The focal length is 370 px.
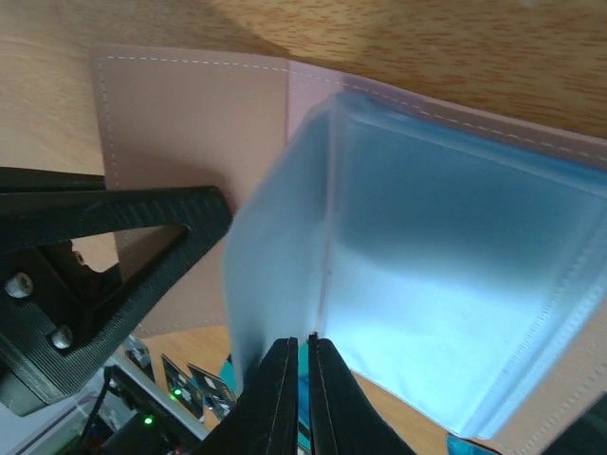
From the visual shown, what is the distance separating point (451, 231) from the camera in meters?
0.097

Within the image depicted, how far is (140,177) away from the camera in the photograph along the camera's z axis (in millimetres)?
118

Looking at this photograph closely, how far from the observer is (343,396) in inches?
2.50

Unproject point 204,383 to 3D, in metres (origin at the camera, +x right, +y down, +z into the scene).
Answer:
(-0.078, 0.129, 0.301)

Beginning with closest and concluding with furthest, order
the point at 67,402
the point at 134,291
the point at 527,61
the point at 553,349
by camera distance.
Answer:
the point at 527,61
the point at 553,349
the point at 134,291
the point at 67,402

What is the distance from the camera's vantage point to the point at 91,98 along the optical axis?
0.596ft

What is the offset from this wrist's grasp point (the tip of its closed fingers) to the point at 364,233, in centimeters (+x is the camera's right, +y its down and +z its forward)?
(1.9, -3.1, 1.8)

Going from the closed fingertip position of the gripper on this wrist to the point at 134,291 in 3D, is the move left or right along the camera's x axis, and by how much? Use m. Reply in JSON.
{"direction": "left", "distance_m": 0.055}

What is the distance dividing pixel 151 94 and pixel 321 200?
2.34 inches

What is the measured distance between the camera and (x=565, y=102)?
72 mm

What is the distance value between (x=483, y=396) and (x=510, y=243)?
60mm

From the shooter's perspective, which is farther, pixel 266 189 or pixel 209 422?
pixel 209 422

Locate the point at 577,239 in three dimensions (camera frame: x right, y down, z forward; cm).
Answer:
(6.1, 0.3, 8.1)

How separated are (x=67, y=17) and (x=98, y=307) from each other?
126 millimetres

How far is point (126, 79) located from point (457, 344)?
126 mm

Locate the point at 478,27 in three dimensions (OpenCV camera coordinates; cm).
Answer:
(3.6, -4.0, 7.4)

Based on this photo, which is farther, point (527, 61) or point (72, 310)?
point (72, 310)

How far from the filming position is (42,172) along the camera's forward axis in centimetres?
12.4

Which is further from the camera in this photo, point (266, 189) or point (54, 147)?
point (54, 147)

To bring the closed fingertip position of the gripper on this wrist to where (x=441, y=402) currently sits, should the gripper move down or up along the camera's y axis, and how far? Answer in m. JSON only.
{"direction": "down", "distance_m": 0.030}

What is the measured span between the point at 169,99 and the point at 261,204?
4.9cm

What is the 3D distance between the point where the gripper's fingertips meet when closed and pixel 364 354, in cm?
5.5

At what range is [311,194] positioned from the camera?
0.107 metres

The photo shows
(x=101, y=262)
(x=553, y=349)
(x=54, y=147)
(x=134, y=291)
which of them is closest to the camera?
(x=553, y=349)

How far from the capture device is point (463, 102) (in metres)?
0.083

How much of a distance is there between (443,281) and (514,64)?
57 mm

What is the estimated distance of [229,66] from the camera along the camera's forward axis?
108 mm
